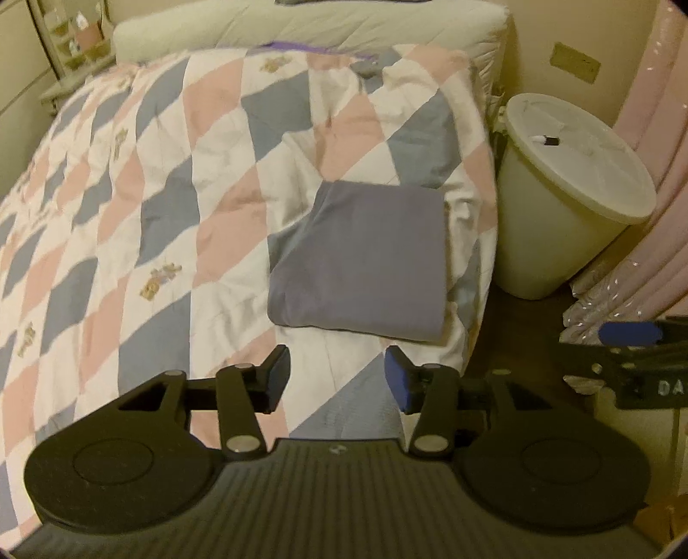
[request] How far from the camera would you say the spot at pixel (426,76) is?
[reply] ~45.2 centimeters
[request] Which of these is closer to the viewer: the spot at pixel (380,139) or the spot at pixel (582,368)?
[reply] The spot at pixel (582,368)
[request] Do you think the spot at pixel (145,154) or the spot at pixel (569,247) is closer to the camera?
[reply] The spot at pixel (145,154)
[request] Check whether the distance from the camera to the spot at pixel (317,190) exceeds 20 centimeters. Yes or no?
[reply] Yes
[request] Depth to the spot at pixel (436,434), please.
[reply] ~6.3 centimeters
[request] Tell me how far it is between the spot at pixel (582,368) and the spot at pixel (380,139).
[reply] ~43.3 centimeters
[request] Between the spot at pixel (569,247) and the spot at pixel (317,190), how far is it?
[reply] ~64.6 centimeters
